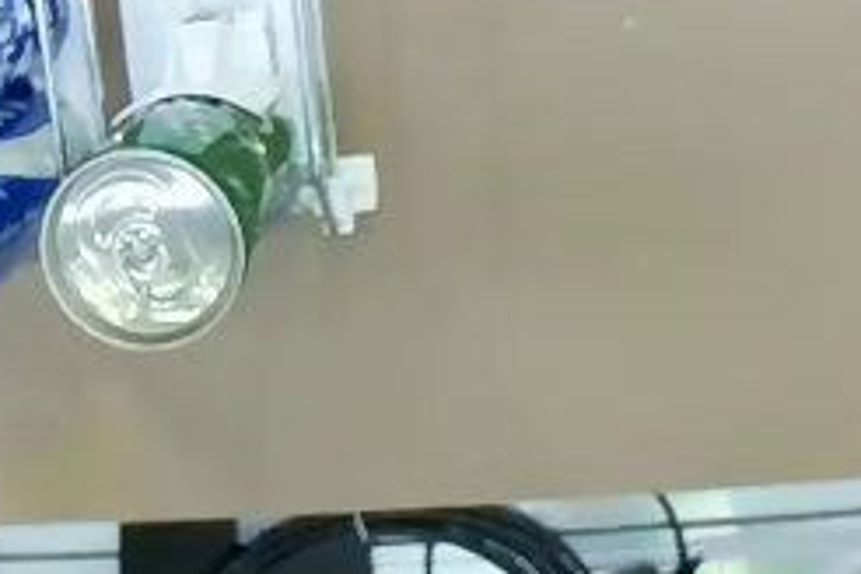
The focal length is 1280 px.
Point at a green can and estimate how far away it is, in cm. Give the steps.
Pixel: (152, 232)
Opposite edges: (78, 170), (246, 257)
Apparent span = √((246 - 78)² + (257 - 170)²) = 189 px
Physical span ≈ 4.7 cm
Distance from the camera = focal length · physical span / apparent span = 1280 · 4.7 / 189 = 31.8 cm
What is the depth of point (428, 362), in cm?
47.5
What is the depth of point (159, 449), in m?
0.488
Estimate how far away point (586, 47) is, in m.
0.429
